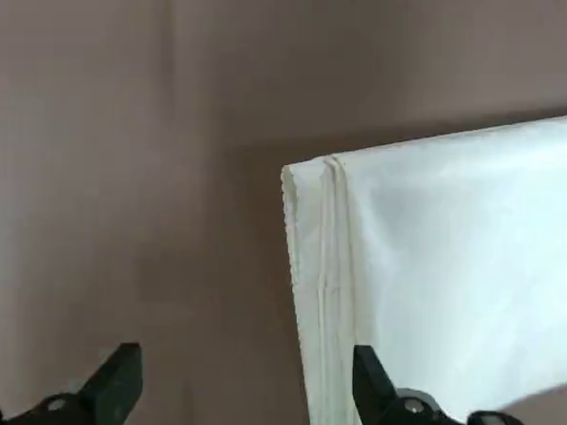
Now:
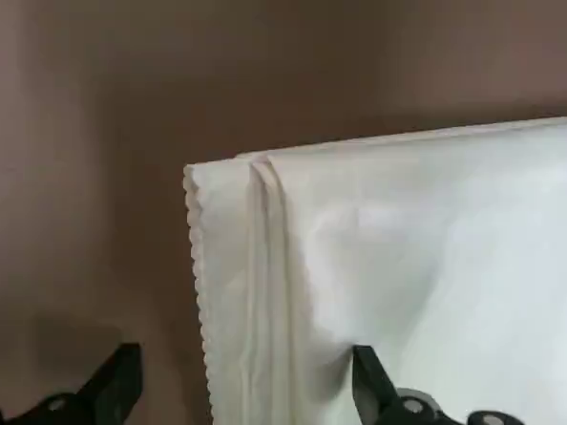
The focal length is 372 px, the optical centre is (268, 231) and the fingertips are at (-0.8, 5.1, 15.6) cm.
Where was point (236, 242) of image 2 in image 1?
[314, 210]
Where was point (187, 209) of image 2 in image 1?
[282, 192]
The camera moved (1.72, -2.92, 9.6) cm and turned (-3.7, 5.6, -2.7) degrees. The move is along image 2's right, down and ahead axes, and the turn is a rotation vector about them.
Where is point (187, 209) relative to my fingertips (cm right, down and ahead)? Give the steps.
Same point in image 1: (282, 192)
Lens distortion: small
With the camera's turn undone = (282, 192) rotated by (3.7, -5.6, 2.7) degrees = (248, 167)
Disparity in x = 248 - 187 = 61 px
Pixels from centre = 248 - 268 = -20 px
Depth = (focal length * move right - pixels from centre * move ahead) / disparity = (372 * 1.72 - (-20) * 9.6) / 61 = (639.84 - (-192)) / 61 = 831.84 / 61 = 13.6 cm
Right of the camera = (x - centre x) * depth / focal length = (187 - 268) * 13.6 / 372 = -3.0 cm
Down from the camera = (y - centre y) * depth / focal length = (209 - 231) * 13.6 / 372 = -0.8 cm
From the fingertips = (right, down, depth) - fingertips = (-3.0, -0.8, 13.6) - (-0.8, 5.1, 15.6) = (-2.2, -5.9, -2.0) cm
Would the fingertips close on that exact spot? no
